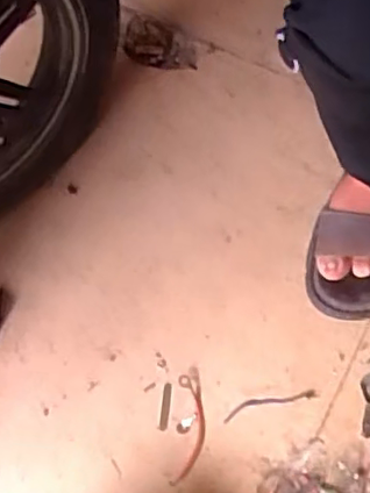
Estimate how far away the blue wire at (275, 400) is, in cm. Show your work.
Opposite edges: (225, 418), (316, 391)
Actual size ≈ 8.9 cm
Size in the image = √((316 − 225)² + (418 − 391)²) = 95 px
Focal length ≈ 690 px
Distance from the camera = focal length × actual size ÷ size in the image = 690 × 8.9 ÷ 95 = 64.6 cm
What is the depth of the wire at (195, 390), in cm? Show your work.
Opposite edges: (192, 366), (183, 480)
Actual size ≈ 10.6 cm
Size in the image = √((192 − 183)² + (480 − 366)²) = 114 px
Distance from the camera = focal length × actual size ÷ size in the image = 690 × 10.6 ÷ 114 = 64.2 cm
